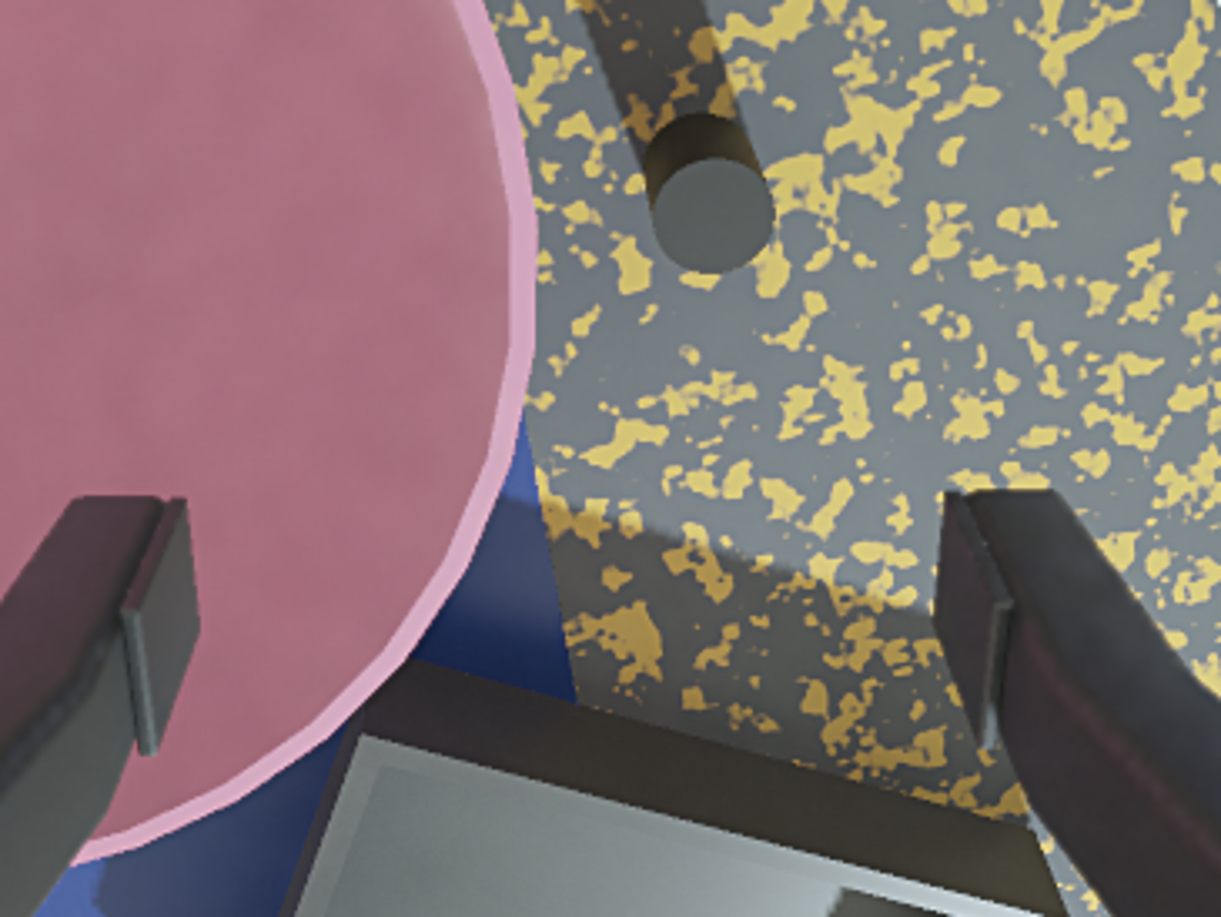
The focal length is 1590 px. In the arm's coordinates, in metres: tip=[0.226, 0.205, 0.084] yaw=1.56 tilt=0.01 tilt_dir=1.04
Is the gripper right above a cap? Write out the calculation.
Cap: pixel (707, 195)
Spot straight below the gripper: (552, 100)
Gap right in the image ≈ 0.022 m
Gap up in the image ≈ -0.008 m
Image right, in the arm's axes = (cos(yaw), sin(yaw)) = (cos(1.56), sin(1.56)) = (0.011, 1.000)
Image up, in the arm's axes = (-sin(yaw), cos(yaw)) = (-1.000, 0.011)
Move = gap right × image right + gap up × image up = 0.022 × (0.011, 1.000) + (-0.008) × (-1.000, 0.011) = (0.008, 0.022) m
Target = tip + move = (0.226, 0.205) + (0.008, 0.022) = (0.234, 0.227) m
Distance to move = √(0.008² + 0.022²) = 0.023 m
Lined up (within 0.02 m)? 0.023 ≥ 0.02, so no
